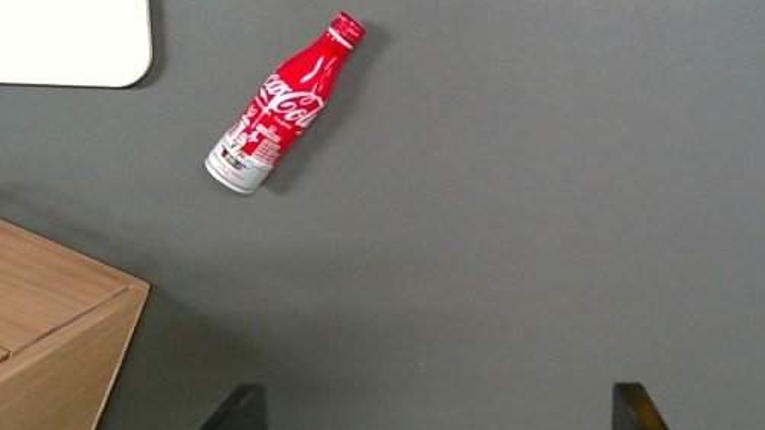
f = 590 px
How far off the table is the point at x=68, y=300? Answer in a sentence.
It's 8.0 cm up.
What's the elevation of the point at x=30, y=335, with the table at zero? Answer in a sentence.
It's 13.9 cm up.
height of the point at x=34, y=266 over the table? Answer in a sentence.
It's 5.3 cm up.
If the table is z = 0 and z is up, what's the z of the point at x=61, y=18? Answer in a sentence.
It's 0.0 cm up.
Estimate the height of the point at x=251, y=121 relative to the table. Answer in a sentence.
It's 4.7 cm up.
